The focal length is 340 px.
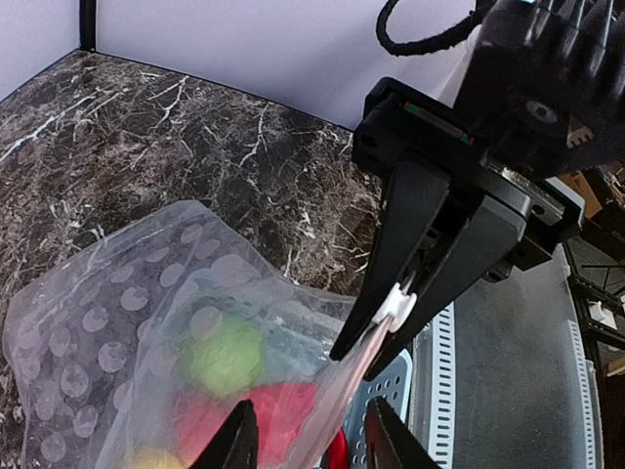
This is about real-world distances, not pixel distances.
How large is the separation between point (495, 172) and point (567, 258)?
79.8 cm

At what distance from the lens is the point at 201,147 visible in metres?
0.473

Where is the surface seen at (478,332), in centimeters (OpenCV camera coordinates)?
(25.1, 14.0, 42.6)

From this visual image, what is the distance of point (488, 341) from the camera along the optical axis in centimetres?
42.3

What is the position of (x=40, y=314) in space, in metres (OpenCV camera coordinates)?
(-0.273, 0.081, 0.265)

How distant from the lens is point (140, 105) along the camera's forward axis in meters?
0.490

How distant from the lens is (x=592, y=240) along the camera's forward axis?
249.0 cm

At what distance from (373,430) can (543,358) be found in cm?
55.4

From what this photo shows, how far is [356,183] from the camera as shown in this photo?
53.2 centimetres

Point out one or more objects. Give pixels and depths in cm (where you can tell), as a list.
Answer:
- clear dotted zip-top bag (127, 322)
- zipper strip (356, 366): 10.9 cm

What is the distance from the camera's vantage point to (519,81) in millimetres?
48

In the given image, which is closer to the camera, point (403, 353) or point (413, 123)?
point (413, 123)

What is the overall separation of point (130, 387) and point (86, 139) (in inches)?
14.37

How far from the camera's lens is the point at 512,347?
430 millimetres

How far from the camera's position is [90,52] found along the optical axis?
0.550 metres

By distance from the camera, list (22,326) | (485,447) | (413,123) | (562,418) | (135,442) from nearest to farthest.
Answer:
(413,123) < (135,442) < (22,326) < (485,447) < (562,418)

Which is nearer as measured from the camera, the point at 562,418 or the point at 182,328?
the point at 182,328

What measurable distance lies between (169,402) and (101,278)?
156mm
